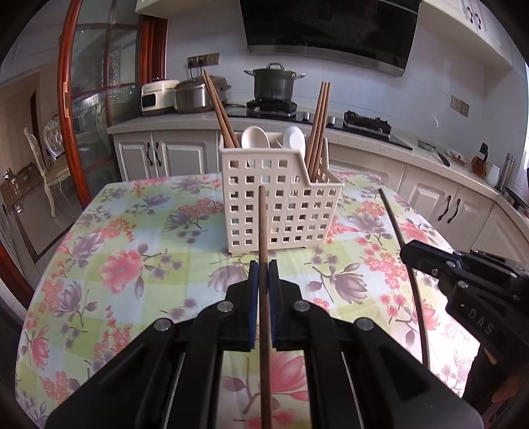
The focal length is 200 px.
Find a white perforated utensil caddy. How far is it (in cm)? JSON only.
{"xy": [300, 207], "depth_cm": 24.7}
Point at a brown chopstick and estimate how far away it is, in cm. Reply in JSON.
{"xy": [263, 271], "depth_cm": 11.1}
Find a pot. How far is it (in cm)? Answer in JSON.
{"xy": [272, 84], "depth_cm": 78.1}
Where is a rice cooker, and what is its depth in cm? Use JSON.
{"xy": [157, 94], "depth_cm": 92.9}
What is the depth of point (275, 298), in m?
0.08
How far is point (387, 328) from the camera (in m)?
0.19
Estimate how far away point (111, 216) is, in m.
0.33
